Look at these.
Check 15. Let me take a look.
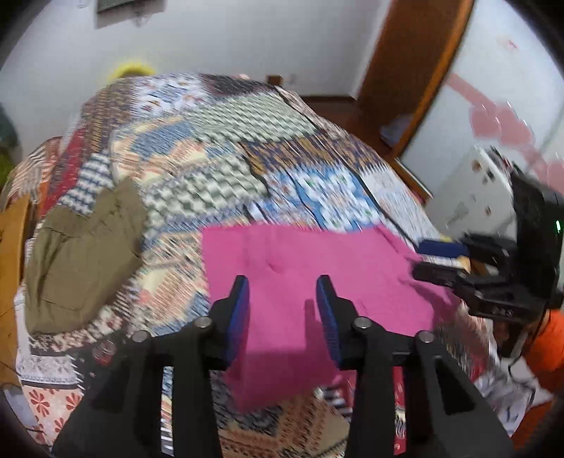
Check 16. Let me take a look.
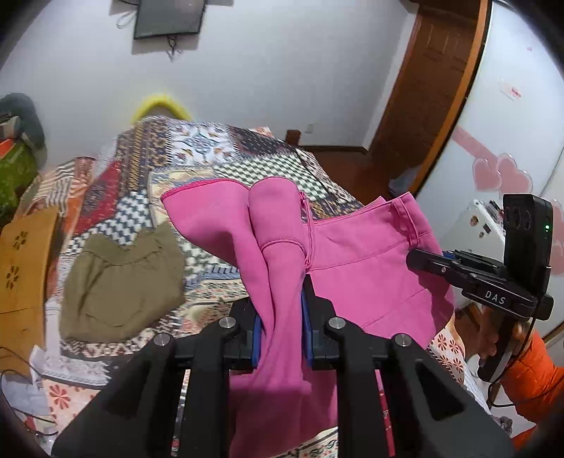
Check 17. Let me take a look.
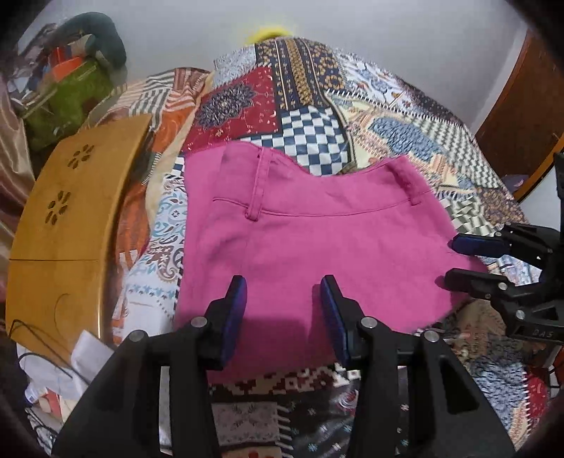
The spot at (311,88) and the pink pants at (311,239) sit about 32 cm from each other.
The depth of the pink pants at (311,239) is 14 cm.
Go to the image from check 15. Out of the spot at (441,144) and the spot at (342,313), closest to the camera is the spot at (342,313).
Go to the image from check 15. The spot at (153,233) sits 22 cm from the camera.
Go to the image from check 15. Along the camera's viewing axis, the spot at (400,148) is 122 cm out.
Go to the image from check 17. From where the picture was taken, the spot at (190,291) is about 11 cm away.
